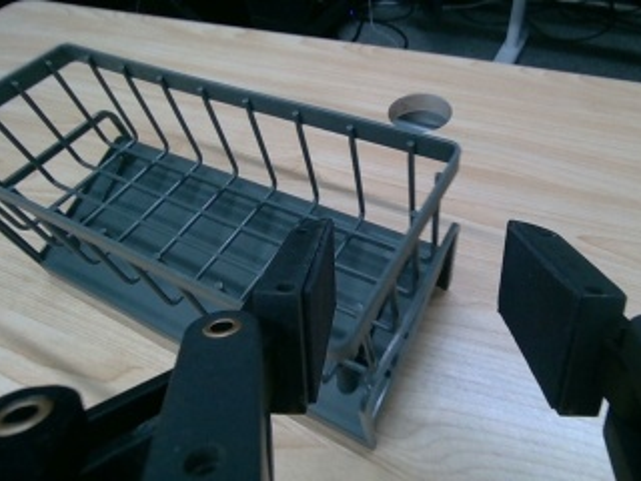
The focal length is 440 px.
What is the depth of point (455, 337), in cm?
22.5
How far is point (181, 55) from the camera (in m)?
0.426
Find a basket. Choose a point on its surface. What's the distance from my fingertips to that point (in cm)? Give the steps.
Where the fingertips would meet: pixel (418, 265), depth ≈ 11.2 cm
Basket: pixel (147, 173), depth ≈ 28.6 cm
Forward = object depth - fingertip depth = 28.6 - 11.2 = 17.4 cm
Right of the fingertips ≈ -16.5 cm
Down from the fingertips ≈ -5.1 cm
Distance = √(forward² + right² + down²) = √(17.4² + (-16.5)² + (-5.1)²) = 24.5 cm
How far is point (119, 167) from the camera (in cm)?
29.1
